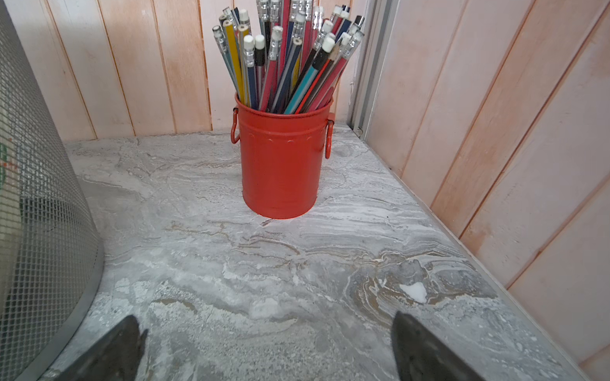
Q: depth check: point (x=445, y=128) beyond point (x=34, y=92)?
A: yes
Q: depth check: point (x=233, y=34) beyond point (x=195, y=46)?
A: no
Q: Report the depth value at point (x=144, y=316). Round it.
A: It's roughly 19cm from the lens.
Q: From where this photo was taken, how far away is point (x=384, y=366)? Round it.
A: 20cm.
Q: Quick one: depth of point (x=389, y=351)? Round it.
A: 21cm from the camera.
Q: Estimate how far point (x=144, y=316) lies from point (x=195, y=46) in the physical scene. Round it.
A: That's roughly 37cm.
